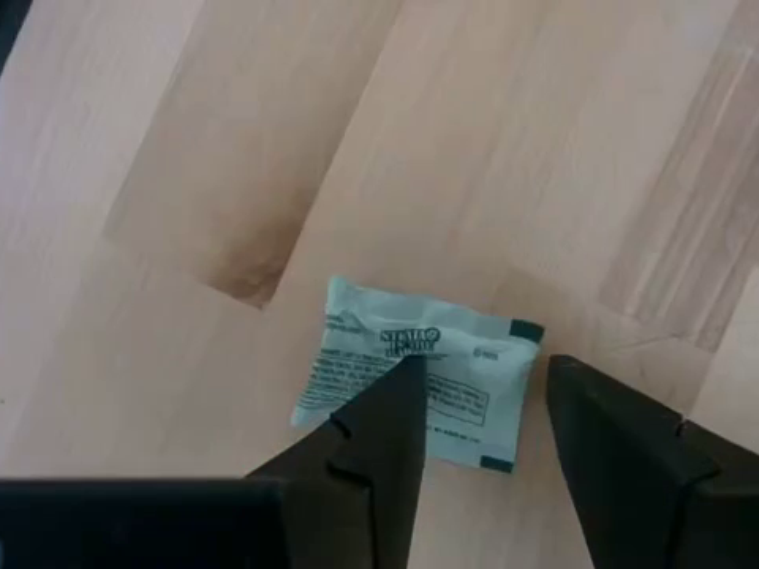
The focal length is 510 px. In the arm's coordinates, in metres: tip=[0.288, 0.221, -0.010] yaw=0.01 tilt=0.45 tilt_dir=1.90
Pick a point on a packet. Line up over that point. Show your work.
Packet: at (453, 356)
Where the gripper would land: (486, 374)
Gap right in the picture ≈ -0.006 m
Gap up in the picture ≈ 0.004 m
Picture right, in the arm's axes = (cos(yaw), sin(yaw)) = (cos(0.01), sin(0.01)) = (1.000, 0.010)
Picture up, in the arm's axes = (-sin(yaw), cos(yaw)) = (-0.010, 1.000)
Move = gap right * picture right + gap up * picture up = -0.006 * (1.000, 0.010) + 0.004 * (-0.010, 1.000) = (-0.006, 0.004) m
Target = tip + move = (0.288, 0.221) + (-0.006, 0.004) = (0.282, 0.225) m
Distance to move = sqrt((-0.006)^2 + 0.004^2) = 0.007 m
Lined up already (within 0.02 m)? 0.007 < 0.02, so yes
